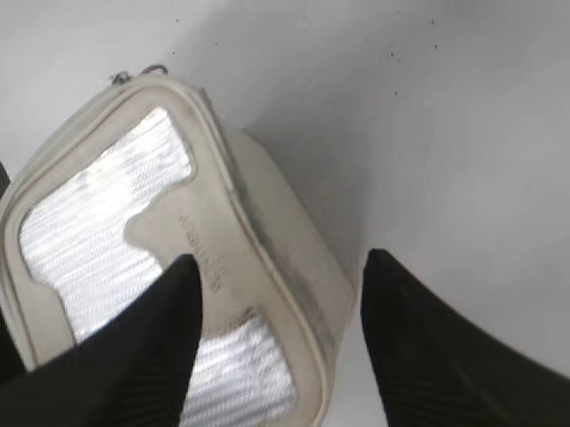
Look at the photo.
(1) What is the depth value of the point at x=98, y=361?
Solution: 7.2 cm.
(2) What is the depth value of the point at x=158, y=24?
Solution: 38.3 cm.
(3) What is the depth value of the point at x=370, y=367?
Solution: 31.3 cm.
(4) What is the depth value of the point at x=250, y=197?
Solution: 20.9 cm.
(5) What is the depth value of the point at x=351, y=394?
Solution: 31.5 cm.
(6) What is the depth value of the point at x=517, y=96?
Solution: 30.5 cm.
